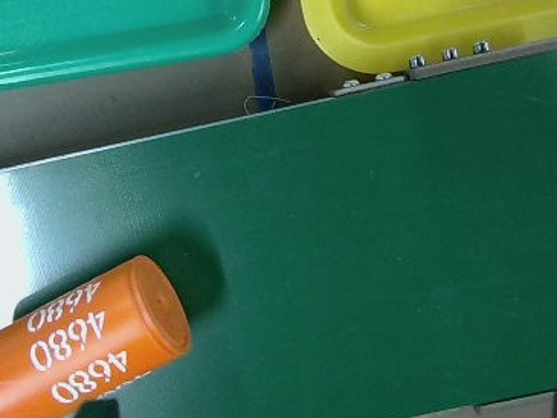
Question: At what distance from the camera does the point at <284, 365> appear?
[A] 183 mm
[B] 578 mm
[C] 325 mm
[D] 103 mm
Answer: [C] 325 mm

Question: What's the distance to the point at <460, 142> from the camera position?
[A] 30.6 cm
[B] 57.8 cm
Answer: [A] 30.6 cm

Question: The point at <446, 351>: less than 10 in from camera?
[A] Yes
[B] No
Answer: [B] No

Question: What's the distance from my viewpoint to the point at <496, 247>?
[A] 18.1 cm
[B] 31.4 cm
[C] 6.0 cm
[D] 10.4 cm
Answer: [B] 31.4 cm

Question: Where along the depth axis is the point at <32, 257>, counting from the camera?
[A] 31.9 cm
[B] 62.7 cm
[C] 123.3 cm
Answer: [A] 31.9 cm

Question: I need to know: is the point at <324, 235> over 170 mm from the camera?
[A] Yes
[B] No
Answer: [A] Yes

